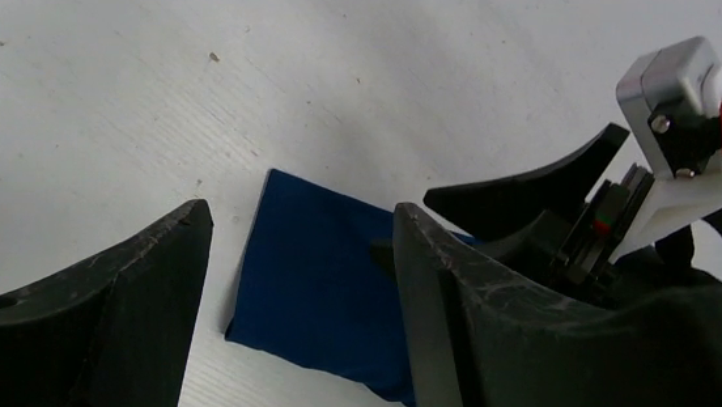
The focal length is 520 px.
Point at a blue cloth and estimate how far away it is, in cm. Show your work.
Pixel: (318, 306)
Edges: (313, 368), (373, 207)
Apparent span = sqrt((373 - 313)^2 + (368 - 207)^2) = 172 px
Actual span ≈ 11.8 cm
Depth = focal length * actual span / apparent span = 520 * 11.8 / 172 = 35.7 cm
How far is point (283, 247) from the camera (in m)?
0.344
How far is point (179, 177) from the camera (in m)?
0.320
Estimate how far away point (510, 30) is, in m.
0.438
